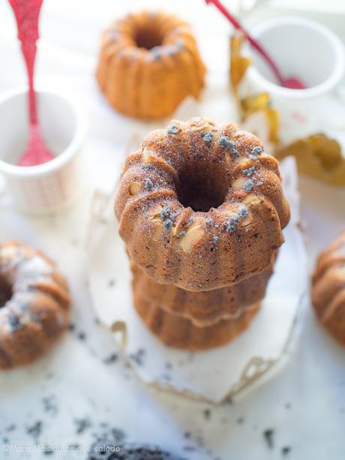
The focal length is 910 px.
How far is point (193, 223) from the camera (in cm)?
53.7
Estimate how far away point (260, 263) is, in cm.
55.2
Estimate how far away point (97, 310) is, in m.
0.658
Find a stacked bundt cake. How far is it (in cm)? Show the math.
Location: (200, 230)
Edge pixels: (196, 347), (202, 118)
Size in the image = √((202 − 196)² + (347 − 118)²) = 229 px
True size ≈ 14.0 cm
Distance = focal length × true size ÷ size in the image = 910 × 14.0 ÷ 229 = 55.6 cm
